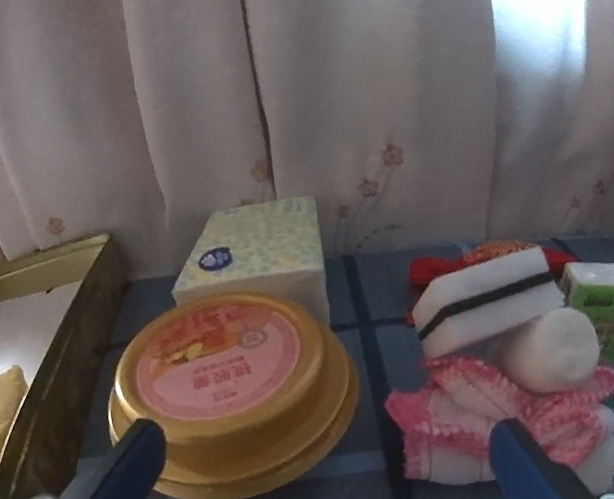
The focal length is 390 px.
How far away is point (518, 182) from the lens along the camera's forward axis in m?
0.316

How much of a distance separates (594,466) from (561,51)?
314 millimetres

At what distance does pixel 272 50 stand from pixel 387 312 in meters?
0.209

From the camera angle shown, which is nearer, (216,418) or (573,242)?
(216,418)

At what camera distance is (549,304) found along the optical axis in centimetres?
12.6

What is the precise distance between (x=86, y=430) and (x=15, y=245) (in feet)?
0.776

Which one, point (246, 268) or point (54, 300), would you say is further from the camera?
point (54, 300)

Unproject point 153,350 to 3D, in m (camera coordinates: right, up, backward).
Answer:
(-0.072, -0.045, -0.168)

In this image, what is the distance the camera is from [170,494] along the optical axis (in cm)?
11.8

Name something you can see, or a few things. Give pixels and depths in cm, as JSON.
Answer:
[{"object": "gold tin tray", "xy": [69, 322], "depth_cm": 21.0}, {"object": "rolled white towel", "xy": [554, 348], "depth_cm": 11.6}, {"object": "tissue box", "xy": [254, 258], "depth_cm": 23.6}, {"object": "gold round tub", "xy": [223, 360], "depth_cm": 15.8}]

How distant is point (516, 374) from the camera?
12.9cm

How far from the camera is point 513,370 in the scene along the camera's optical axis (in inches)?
5.11

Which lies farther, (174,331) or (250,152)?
(250,152)

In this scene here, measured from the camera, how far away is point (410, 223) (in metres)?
0.336

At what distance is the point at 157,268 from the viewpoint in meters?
0.349

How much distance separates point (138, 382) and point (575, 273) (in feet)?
0.687

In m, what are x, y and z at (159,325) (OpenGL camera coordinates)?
(-0.074, -0.036, -0.183)

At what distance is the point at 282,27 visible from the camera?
0.256 meters
